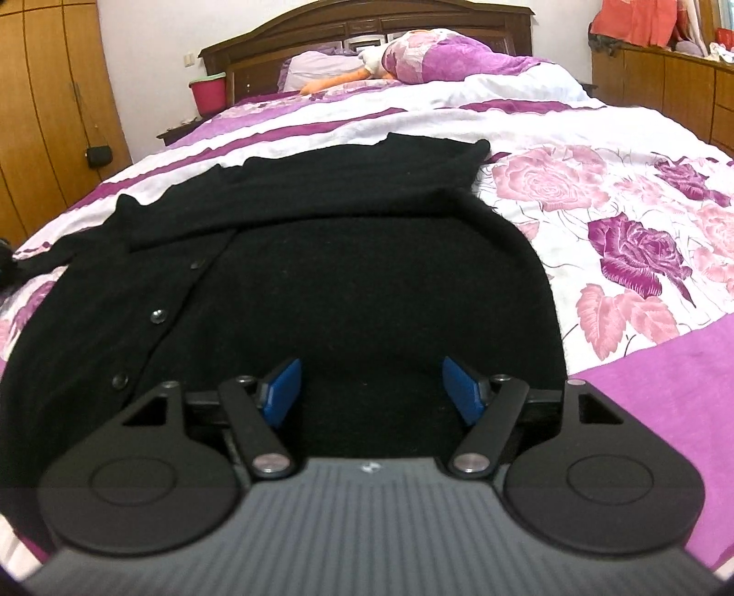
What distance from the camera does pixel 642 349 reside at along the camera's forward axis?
12.4 cm

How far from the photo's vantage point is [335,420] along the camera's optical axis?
0.397 ft

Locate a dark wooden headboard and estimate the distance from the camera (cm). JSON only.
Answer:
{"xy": [368, 24], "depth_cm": 159.3}

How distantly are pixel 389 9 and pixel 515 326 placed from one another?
2144 mm

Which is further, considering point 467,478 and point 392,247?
point 392,247

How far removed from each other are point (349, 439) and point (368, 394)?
0.021 meters

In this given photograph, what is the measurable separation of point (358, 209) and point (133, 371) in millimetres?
183

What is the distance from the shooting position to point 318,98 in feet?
3.816

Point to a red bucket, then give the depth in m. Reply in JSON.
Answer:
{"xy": [208, 93], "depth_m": 1.686}

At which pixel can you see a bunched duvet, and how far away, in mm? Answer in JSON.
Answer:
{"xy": [435, 55], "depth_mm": 881}

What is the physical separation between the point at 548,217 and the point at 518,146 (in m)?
0.163

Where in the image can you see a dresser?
(665, 83)

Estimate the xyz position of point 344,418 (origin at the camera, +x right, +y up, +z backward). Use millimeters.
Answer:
(-11, -51, -121)

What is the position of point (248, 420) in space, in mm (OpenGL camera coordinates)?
(-28, -31, -70)

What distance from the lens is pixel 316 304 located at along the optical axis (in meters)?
0.174

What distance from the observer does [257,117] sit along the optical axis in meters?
1.090

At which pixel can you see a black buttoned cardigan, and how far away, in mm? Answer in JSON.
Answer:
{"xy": [368, 276], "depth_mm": 188}

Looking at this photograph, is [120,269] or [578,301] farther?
[120,269]

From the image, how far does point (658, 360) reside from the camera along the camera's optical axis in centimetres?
11.8

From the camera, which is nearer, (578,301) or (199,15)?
(578,301)

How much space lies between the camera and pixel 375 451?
0.361 ft

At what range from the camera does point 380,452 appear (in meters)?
0.109
